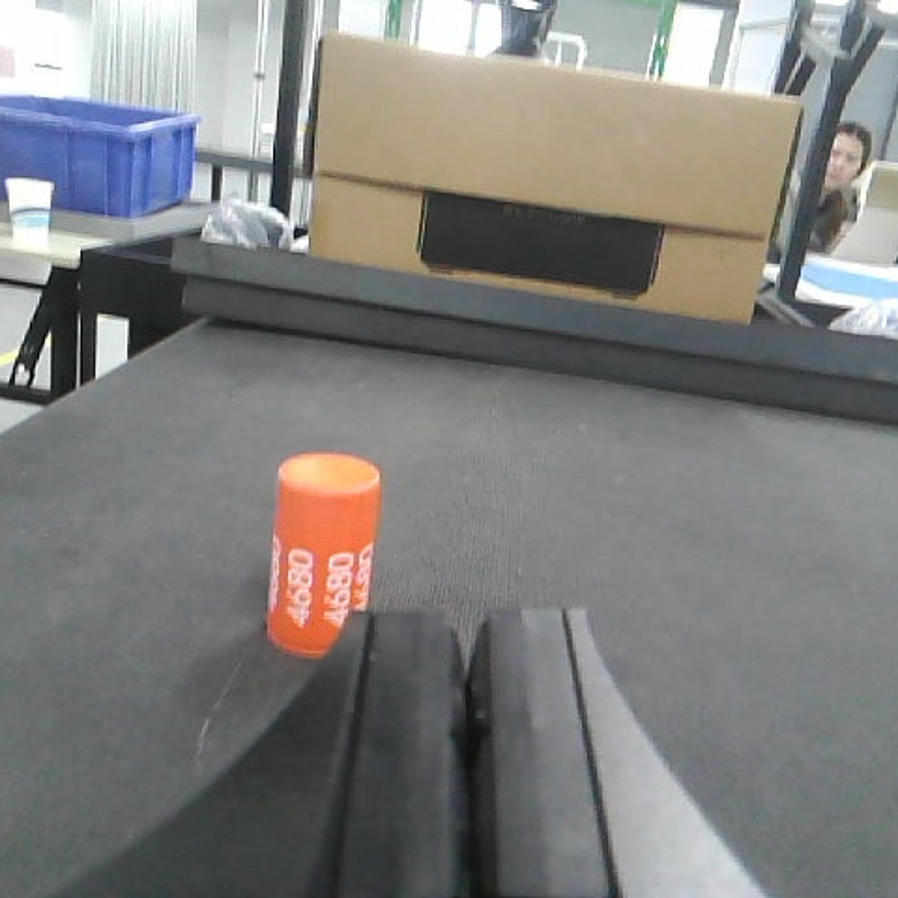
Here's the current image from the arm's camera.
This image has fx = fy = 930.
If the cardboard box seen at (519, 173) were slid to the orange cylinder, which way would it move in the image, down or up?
Down

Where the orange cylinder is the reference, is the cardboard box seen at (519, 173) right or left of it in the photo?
Right

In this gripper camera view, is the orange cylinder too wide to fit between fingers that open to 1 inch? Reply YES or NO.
YES

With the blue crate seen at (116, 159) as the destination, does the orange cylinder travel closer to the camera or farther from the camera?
Farther

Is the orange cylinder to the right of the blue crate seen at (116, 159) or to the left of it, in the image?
Right

